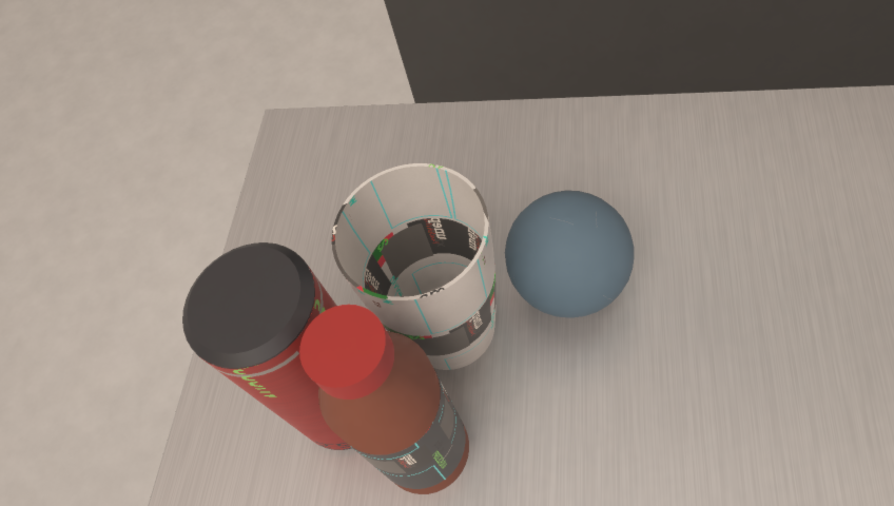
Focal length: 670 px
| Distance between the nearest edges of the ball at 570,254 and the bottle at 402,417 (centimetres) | 6.5 |
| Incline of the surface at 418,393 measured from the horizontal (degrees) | 70 |
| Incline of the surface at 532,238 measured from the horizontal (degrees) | 35 |
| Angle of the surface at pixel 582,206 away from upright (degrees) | 68 |
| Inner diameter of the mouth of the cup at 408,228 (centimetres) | 6.6 |
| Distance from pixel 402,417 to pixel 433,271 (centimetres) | 14.2 |
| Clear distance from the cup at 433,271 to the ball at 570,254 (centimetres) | 0.9 |
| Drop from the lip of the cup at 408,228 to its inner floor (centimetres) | 10.4 |
